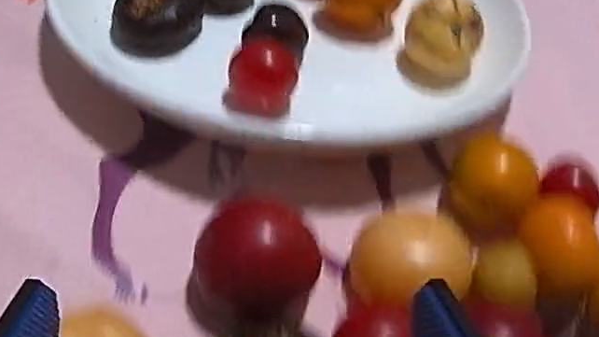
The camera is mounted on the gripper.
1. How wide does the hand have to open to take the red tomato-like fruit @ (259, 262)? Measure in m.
Approx. 0.039 m.
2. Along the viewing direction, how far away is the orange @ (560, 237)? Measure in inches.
Approx. 7.2 in.
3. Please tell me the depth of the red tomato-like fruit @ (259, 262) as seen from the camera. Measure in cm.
Approx. 17.0 cm.
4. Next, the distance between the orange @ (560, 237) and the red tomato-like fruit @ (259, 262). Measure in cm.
Approx. 11.1 cm.
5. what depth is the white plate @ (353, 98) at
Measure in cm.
Approx. 26.1 cm.
